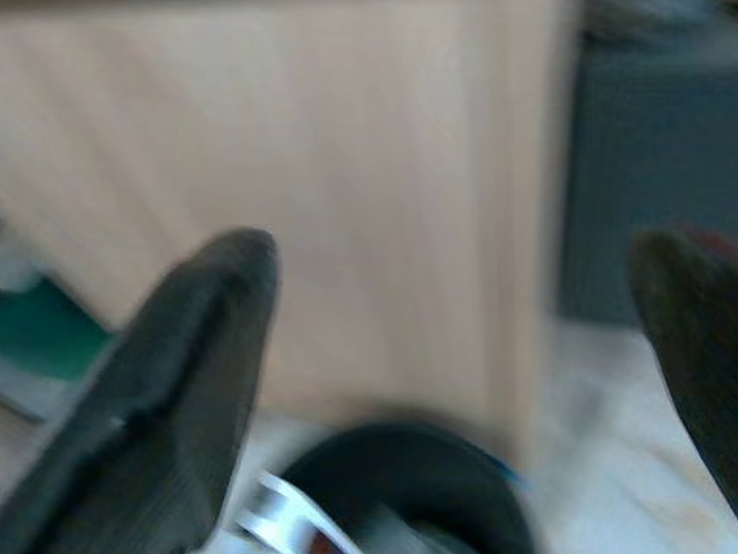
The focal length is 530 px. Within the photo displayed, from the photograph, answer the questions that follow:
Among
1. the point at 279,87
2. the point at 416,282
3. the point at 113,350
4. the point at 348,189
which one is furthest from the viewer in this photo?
the point at 416,282

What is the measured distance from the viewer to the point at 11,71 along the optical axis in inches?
14.90

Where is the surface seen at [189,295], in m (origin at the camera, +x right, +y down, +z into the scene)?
(-0.024, 0.002, 0.070)

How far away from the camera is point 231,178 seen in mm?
388

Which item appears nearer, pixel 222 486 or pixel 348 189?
pixel 222 486

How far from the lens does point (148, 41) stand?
0.310 metres

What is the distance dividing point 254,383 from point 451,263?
29.9 cm

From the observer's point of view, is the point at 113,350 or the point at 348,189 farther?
the point at 348,189

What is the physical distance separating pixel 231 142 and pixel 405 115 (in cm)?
13.1

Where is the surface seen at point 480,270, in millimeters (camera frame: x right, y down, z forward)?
(79, -5, 373)

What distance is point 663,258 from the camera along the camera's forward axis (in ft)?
0.277

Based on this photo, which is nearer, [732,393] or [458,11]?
[732,393]

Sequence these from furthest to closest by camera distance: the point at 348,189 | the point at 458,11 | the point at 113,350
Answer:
1. the point at 348,189
2. the point at 458,11
3. the point at 113,350

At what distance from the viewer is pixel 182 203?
0.439 m

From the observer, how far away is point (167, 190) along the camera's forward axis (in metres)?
0.431

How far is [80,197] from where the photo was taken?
49.0 centimetres

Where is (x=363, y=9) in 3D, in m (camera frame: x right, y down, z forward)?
(-0.003, -0.129, 0.249)

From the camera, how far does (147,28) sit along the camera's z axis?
303 mm

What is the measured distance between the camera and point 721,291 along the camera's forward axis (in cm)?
7.1

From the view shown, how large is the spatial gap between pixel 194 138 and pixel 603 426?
69.1 cm

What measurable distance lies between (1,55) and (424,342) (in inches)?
15.43

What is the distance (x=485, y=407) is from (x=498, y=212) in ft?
0.885

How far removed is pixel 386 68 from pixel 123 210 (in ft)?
1.039
